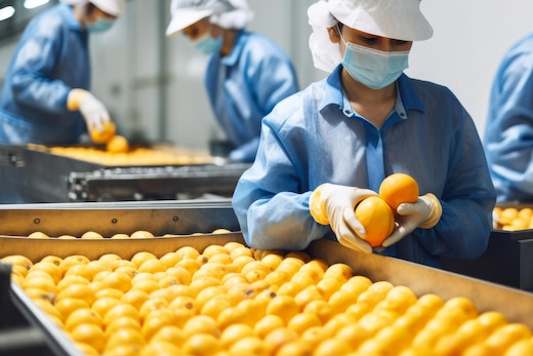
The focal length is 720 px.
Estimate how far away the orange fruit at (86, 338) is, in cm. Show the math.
Edge pixels: (71, 337), (105, 337)
True size ≈ 6.4 cm
Size in pixels = 105 − 71 = 34 px
Distance from the camera = focal length × true size ÷ size in pixels = 720 × 6.4 ÷ 34 = 135.5 cm
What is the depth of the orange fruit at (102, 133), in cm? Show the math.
Edge pixels: (90, 138), (116, 128)
True size ≈ 19.6 cm
Size in pixels = √((116 − 90)² + (138 − 128)²) = 28 px
Distance from the camera = focal length × true size ÷ size in pixels = 720 × 19.6 ÷ 28 = 504.0 cm
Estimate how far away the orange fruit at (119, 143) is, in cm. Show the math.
Edge pixels: (106, 144), (129, 145)
True size ≈ 17.0 cm
Size in pixels = √((129 − 106)² + (145 − 144)²) = 23 px
Distance from the camera = focal length × true size ÷ size in pixels = 720 × 17.0 ÷ 23 = 532.2 cm
